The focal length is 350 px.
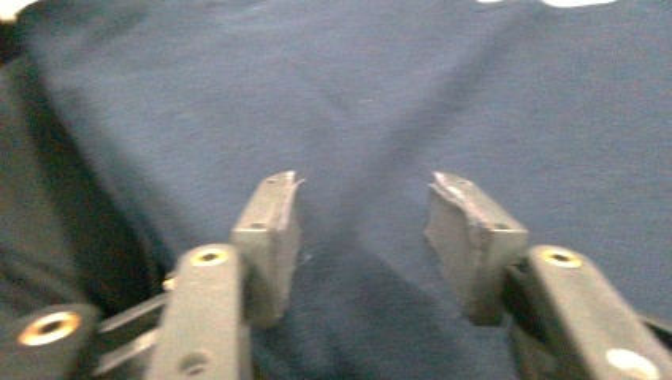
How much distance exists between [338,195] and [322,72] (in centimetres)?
9.0

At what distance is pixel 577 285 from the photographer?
0.197ft

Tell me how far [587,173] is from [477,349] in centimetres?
10.3

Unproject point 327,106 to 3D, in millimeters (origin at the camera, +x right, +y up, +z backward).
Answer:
(-4, 43, -177)

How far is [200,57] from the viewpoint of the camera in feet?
0.678

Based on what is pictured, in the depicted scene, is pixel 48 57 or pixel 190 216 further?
pixel 48 57

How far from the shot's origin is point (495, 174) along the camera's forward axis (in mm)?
148

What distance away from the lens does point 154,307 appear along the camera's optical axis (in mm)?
66

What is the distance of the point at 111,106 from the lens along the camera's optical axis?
0.173 m

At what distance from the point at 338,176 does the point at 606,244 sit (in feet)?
0.343

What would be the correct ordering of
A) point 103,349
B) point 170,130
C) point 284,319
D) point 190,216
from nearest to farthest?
1. point 103,349
2. point 284,319
3. point 190,216
4. point 170,130

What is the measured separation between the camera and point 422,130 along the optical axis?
166 millimetres

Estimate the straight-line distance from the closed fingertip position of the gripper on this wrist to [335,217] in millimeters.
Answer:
24

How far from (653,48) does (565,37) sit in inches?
1.97

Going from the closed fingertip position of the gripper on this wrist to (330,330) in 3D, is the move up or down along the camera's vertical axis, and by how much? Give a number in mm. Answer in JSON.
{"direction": "down", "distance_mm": 39}

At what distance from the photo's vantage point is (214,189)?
0.143 metres

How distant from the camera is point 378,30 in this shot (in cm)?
22.9

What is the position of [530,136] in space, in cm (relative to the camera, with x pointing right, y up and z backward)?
(9.3, 2.5, -16.3)

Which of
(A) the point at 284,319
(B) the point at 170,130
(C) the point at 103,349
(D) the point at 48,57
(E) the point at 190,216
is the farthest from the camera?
(D) the point at 48,57

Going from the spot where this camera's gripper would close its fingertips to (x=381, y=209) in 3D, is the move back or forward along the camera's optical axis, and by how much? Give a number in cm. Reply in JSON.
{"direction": "forward", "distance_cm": 2.4}

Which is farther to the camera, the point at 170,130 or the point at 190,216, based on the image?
the point at 170,130

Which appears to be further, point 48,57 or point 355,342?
point 48,57

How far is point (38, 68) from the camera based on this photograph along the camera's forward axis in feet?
0.631

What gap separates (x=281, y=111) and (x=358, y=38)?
3.42 inches

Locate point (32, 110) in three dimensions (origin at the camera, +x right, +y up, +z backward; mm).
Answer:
(-163, 43, -184)

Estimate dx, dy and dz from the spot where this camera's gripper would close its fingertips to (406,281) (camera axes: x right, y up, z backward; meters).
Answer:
(0.016, -0.025, -0.006)

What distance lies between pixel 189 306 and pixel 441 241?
70 mm
